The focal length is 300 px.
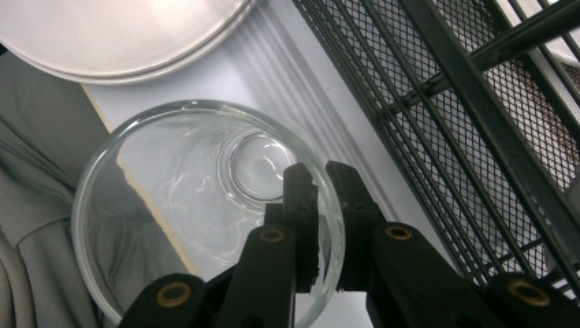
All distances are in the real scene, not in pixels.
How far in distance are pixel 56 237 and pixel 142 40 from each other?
142mm

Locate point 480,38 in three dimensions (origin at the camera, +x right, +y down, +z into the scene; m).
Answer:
(0.108, -0.071, 0.167)

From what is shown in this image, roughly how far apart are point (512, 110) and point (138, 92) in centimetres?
22.1

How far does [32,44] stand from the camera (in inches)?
6.58

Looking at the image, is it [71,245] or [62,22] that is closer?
[62,22]

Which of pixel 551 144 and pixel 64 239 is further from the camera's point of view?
pixel 64 239

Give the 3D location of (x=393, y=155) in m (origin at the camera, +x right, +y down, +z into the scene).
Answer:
(0.050, -0.005, 0.144)

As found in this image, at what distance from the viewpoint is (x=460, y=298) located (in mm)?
50

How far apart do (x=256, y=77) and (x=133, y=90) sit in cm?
7.8

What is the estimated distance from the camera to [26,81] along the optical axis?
0.789 feet

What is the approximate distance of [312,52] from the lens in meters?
0.176

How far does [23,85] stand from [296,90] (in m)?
0.230

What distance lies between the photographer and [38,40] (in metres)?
0.169

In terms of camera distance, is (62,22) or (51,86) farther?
(51,86)

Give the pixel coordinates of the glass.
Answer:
[185, 205]

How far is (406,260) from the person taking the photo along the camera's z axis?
6.0cm

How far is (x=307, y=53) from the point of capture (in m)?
0.176

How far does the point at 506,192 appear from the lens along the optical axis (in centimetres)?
16.5
